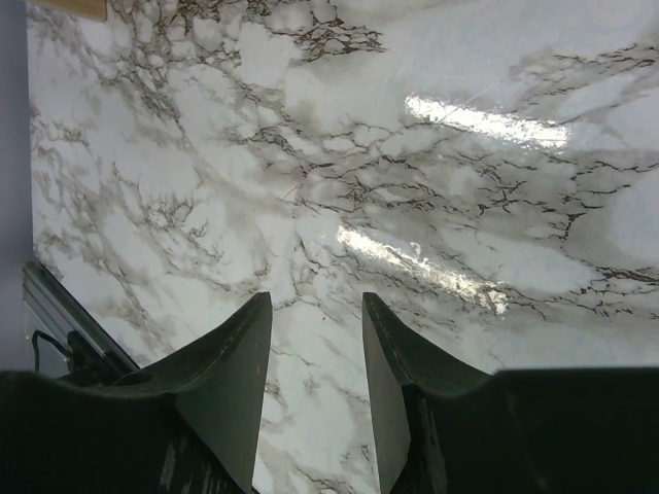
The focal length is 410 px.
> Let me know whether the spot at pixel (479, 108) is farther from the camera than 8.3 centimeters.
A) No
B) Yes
B
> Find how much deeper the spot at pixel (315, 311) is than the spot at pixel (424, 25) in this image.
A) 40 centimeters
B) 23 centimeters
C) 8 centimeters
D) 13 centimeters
C
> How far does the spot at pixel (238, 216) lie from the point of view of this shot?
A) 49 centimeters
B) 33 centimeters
B
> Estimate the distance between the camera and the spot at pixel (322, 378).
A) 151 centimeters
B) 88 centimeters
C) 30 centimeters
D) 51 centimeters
C
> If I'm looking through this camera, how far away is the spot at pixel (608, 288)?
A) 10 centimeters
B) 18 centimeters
B
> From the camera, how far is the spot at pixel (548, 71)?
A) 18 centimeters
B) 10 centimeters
A
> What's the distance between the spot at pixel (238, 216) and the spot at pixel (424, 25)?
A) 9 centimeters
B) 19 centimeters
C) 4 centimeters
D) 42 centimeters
B
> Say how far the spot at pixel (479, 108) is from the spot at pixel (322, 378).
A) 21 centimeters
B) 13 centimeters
A
